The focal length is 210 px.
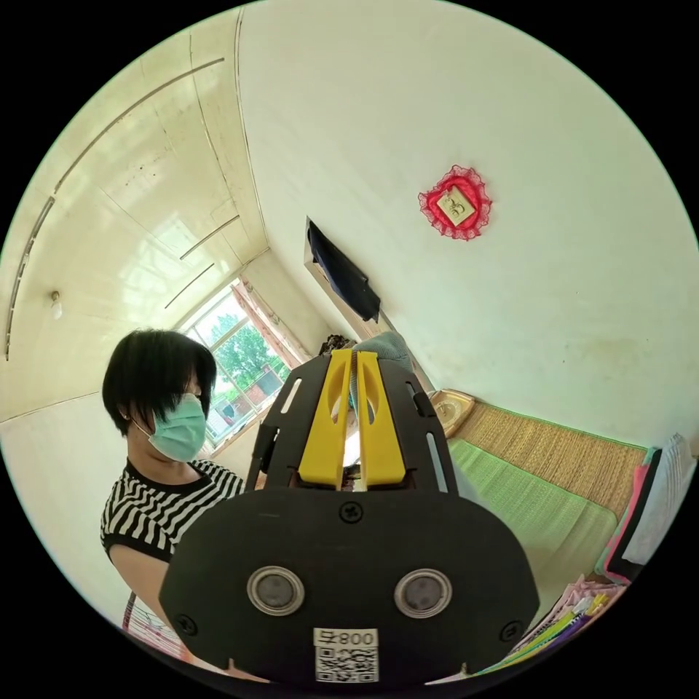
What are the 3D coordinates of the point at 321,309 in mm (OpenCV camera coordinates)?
(-493, -722, 3183)

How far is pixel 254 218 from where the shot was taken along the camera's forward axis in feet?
7.645

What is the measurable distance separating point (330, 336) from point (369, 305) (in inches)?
69.13

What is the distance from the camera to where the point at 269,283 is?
337.4 cm

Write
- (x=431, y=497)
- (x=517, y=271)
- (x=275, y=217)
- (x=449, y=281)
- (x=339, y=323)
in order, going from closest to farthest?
(x=431, y=497) → (x=517, y=271) → (x=449, y=281) → (x=275, y=217) → (x=339, y=323)

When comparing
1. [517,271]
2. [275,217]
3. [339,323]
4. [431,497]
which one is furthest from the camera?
[339,323]

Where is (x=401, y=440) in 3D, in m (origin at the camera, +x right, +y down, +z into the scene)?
(0.018, 0.031, 0.069)

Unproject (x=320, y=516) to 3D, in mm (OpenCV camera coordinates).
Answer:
(-8, 42, 44)

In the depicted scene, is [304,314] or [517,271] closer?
[517,271]

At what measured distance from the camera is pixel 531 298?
0.541 metres

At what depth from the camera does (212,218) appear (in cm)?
179.5

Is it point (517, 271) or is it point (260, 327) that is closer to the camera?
point (517, 271)

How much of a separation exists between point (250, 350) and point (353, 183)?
3.382m

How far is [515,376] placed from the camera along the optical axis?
836 millimetres

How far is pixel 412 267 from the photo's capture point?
3.210 feet

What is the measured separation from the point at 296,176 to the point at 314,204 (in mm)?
257

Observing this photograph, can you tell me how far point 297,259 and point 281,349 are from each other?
5.265 feet

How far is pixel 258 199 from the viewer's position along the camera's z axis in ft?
6.538

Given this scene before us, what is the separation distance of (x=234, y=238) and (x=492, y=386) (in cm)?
349.7

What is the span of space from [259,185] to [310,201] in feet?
3.553

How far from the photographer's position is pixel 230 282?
131.62 inches

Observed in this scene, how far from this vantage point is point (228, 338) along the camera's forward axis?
348.9 cm

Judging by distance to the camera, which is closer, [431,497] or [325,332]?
[431,497]
